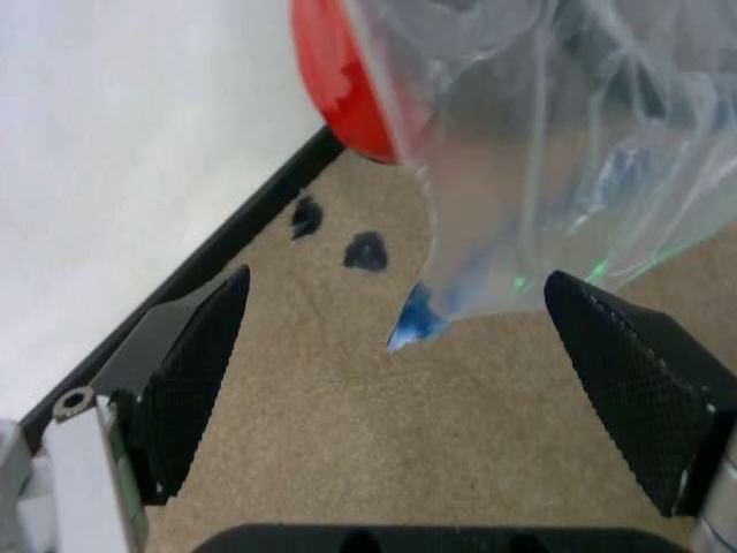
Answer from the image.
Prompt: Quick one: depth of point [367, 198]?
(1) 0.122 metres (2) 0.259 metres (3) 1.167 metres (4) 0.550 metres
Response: 4

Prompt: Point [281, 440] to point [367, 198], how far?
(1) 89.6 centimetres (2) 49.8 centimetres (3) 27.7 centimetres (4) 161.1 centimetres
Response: 3

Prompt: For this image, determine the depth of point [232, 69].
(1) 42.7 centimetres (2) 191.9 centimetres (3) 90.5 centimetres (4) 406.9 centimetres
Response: 1

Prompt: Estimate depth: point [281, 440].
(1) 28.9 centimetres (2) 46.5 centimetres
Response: 2

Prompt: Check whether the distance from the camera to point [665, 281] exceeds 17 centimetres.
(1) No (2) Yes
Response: 2

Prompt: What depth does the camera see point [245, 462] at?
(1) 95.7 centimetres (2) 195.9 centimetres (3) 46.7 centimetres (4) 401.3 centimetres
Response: 3

